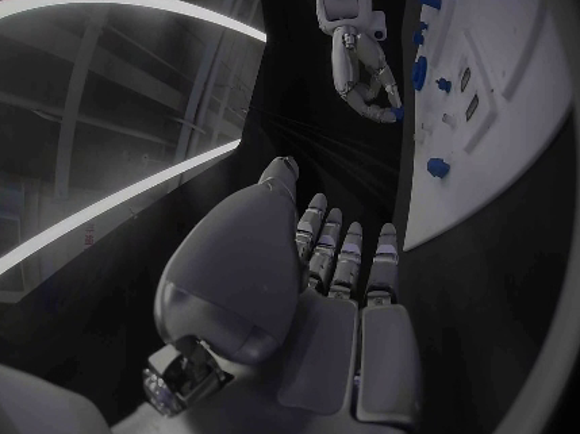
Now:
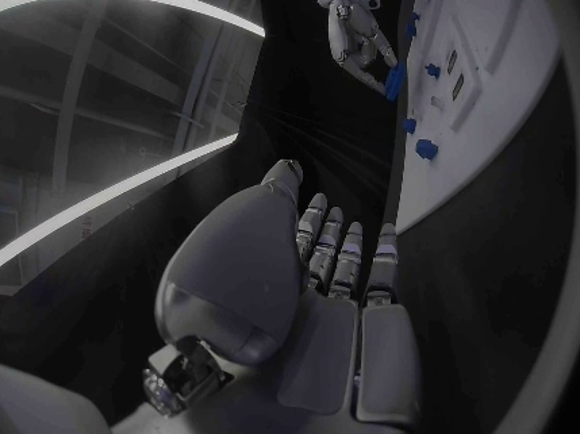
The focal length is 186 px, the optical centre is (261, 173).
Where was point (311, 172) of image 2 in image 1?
[314, 178]
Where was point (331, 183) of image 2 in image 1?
[334, 188]
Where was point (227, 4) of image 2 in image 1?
[229, 10]
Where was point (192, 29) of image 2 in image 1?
[194, 35]
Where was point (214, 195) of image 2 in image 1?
[217, 203]
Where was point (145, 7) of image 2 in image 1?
[146, 13]
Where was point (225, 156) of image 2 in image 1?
[227, 162]
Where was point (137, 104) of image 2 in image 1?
[139, 111]
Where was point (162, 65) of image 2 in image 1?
[164, 71]
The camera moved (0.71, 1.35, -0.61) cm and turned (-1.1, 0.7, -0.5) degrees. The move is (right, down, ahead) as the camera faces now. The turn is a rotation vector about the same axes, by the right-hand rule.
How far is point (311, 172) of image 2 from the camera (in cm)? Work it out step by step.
Match in image 1: (314, 178)
Lens distortion: small
With the camera's turn undone = (314, 178) rotated by (1.1, -0.7, 0.5) degrees = (312, 175)
Shift in y = 175 - 172 = 3 px, too small to triangulate
Depth by eye ~ 110.3 cm
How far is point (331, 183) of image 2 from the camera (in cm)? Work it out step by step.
Match in image 1: (334, 188)
Lens distortion: small
With the camera's turn undone = (334, 188) rotated by (1.1, -0.7, 0.5) degrees = (331, 185)
Shift in y = 185 - 183 = 2 px, too small to triangulate
Depth by eye ~ 102.6 cm
